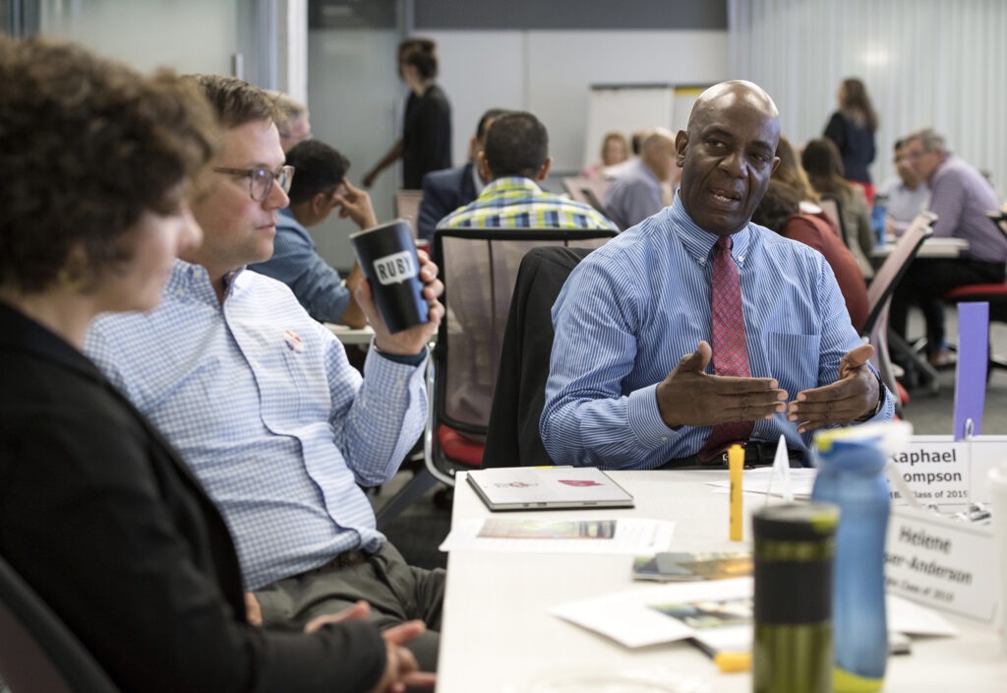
Width-wise, the black coffee mug comes in at 0.3 ft.
A ruler laid along the yellow highlighter pen seen at (736, 490) would read about 0.5 ft.
Of the name tent card seen at (942, 563) and the yellow highlighter pen seen at (736, 490), the shallower in depth is the name tent card.
In camera coordinates, the purple card on table seen at (971, 368) has a depth of 9.2 ft.
The physical length of the purple card on table seen at (971, 368) comes to roughly 0.7 ft.
Tip to tip, the black coffee mug measures about 0.5 ft.
